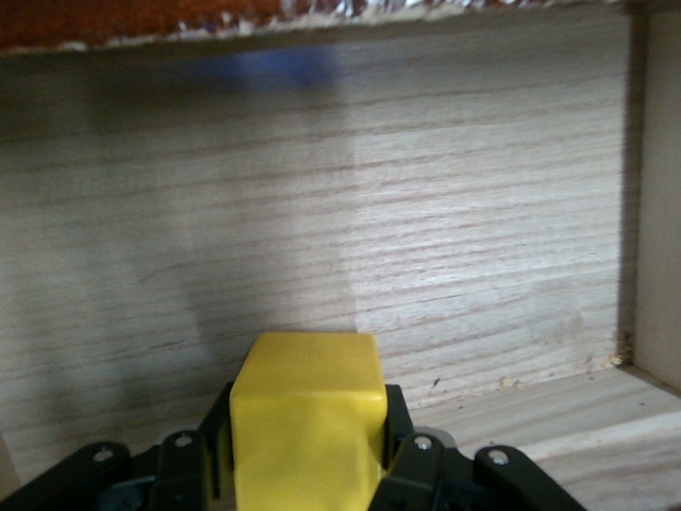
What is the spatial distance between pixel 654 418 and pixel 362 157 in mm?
167

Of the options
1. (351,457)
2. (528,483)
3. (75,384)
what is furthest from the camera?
(75,384)

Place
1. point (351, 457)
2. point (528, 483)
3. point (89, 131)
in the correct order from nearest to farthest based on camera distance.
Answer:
point (528, 483) < point (351, 457) < point (89, 131)

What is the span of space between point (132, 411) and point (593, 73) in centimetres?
24.7

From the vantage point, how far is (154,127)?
0.156 metres

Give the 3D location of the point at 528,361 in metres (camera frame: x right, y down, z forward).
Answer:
(0.091, 0.051, 0.200)

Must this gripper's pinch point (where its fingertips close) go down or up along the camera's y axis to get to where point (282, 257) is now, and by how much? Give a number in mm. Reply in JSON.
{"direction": "up", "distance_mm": 60}

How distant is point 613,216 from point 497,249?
0.058 metres

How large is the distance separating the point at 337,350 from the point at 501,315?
0.288 feet

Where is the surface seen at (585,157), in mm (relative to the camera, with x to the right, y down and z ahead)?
(108, -44, 181)

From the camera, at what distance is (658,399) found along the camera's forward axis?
18.3 cm

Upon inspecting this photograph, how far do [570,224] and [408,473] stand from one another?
0.464 feet

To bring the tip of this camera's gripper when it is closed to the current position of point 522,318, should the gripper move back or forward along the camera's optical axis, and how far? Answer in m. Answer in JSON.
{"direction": "forward", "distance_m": 0.031}

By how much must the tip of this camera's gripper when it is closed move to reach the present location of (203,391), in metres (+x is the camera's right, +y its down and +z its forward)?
(-0.051, 0.000, 0.018)

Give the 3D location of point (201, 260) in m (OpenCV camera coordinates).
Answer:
(-0.058, 0.001, 0.170)

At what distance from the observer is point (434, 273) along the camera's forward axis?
0.184m

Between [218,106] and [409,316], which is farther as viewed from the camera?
[409,316]

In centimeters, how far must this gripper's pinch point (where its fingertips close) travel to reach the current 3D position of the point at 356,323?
4.1

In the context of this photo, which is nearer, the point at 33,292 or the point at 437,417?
the point at 33,292

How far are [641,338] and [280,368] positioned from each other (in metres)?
0.180

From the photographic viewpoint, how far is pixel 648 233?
18.8 cm

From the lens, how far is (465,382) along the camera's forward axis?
198 millimetres

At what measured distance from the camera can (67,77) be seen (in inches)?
5.85

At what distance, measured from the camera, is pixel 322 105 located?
0.533 feet

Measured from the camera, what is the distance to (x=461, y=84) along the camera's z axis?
168 millimetres

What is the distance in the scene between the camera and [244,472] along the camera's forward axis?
0.415 ft
